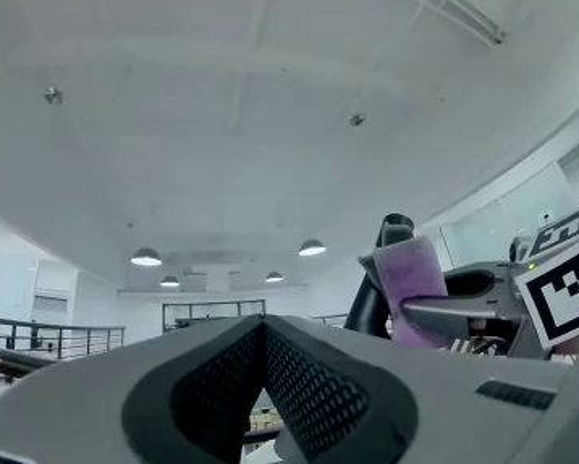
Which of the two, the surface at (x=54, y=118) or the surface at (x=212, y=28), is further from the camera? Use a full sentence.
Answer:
For the surface at (x=54, y=118) versus the surface at (x=212, y=28), the deeper object is the surface at (x=54, y=118).
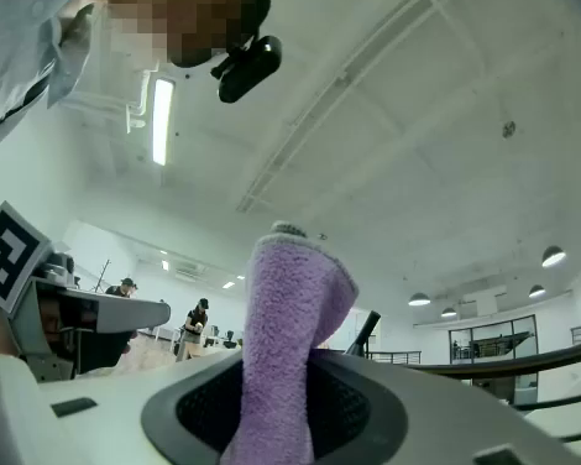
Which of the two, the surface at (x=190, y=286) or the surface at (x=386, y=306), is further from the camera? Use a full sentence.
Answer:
For the surface at (x=190, y=286) versus the surface at (x=386, y=306), the deeper object is the surface at (x=190, y=286).
